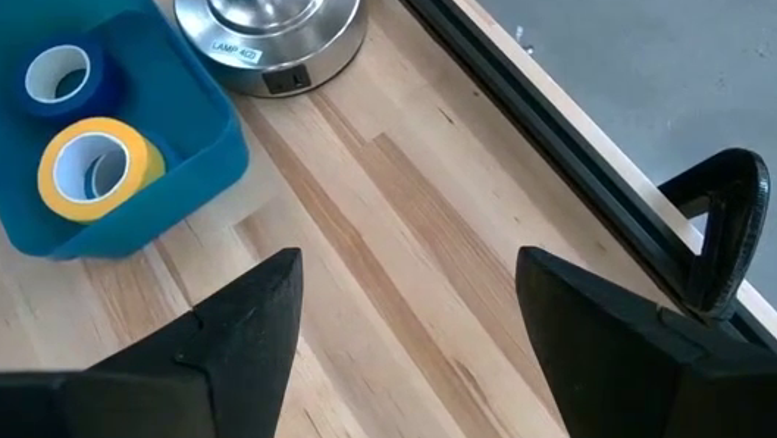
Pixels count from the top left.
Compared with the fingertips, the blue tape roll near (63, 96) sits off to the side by 22.5 centimetres to the left.
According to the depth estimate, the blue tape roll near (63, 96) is 32.7 centimetres from the camera.
